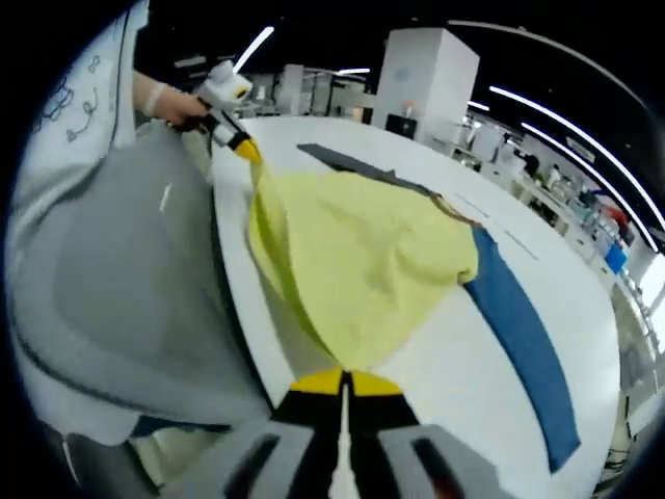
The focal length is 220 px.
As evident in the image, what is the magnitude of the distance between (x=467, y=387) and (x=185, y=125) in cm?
54.2

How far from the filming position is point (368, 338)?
0.19 m

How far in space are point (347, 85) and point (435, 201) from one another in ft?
19.29

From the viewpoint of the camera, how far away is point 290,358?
163mm

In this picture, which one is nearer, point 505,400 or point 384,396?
point 384,396

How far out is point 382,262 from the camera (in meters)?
0.26

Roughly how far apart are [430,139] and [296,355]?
10.848 feet

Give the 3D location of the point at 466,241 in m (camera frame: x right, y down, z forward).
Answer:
(0.205, -0.043, 0.317)

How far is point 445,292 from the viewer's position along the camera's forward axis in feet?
0.79

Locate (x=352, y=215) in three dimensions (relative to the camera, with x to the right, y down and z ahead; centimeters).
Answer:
(1.7, -8.0, 32.9)

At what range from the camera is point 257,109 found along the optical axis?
4053 mm

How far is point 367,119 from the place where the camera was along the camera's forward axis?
10.029 feet

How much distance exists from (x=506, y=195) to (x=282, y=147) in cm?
88.9

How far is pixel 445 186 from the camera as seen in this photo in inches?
21.56

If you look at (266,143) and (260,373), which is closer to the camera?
(260,373)

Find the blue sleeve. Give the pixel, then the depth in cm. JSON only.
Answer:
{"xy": [520, 333], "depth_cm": 20.0}

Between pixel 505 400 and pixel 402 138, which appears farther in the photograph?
pixel 402 138

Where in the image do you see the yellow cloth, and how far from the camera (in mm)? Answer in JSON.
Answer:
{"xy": [363, 260], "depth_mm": 259}

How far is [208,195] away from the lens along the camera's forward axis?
0.33 m
